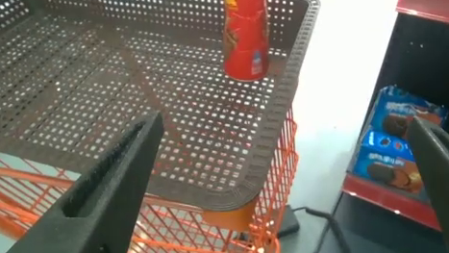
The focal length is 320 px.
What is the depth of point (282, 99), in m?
0.308
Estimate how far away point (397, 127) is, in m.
0.715
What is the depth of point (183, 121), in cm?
39.0
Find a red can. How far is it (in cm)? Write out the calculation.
Location: (245, 30)
Edges: (225, 24), (266, 23)
Size in the image = √((266 - 225)² + (24 - 23)²) = 41 px
Actual size ≈ 4.9 cm
Depth = focal length × actual size / size in the image = 320 × 4.9 / 41 = 38.2 cm
